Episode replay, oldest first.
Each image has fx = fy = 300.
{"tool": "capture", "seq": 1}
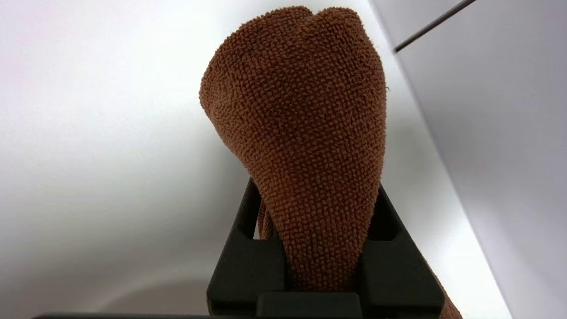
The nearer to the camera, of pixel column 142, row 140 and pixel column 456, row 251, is pixel column 142, row 140.
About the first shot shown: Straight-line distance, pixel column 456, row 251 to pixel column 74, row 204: 26.6 cm.
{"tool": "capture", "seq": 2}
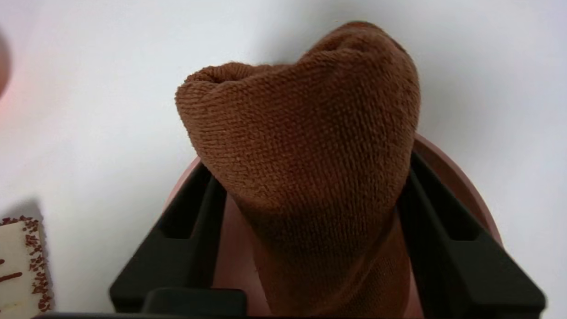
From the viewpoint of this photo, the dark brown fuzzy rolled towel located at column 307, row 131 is 7.2 cm away.
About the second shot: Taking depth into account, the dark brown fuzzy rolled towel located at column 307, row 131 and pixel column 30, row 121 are 26.7 cm apart.
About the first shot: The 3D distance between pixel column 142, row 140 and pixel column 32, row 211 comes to 6.7 cm.
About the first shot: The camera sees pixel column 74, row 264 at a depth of 16.2 cm.
